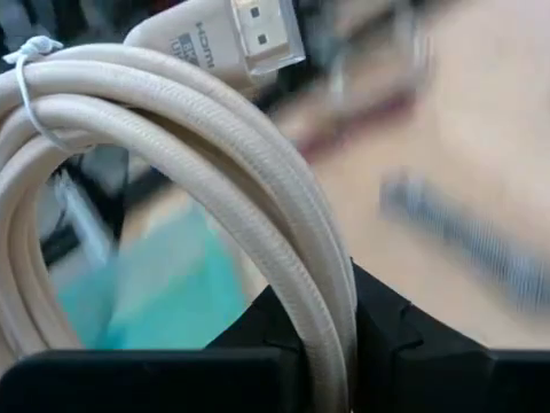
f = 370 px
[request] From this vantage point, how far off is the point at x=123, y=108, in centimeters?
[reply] 7.3 cm
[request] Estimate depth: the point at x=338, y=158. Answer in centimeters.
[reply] 41.0 cm
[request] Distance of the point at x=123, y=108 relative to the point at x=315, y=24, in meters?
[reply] 0.510 m
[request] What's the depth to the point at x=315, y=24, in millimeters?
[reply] 516 mm
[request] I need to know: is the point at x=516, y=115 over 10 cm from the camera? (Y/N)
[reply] Y
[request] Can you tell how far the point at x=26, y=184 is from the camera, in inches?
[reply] 3.6 in
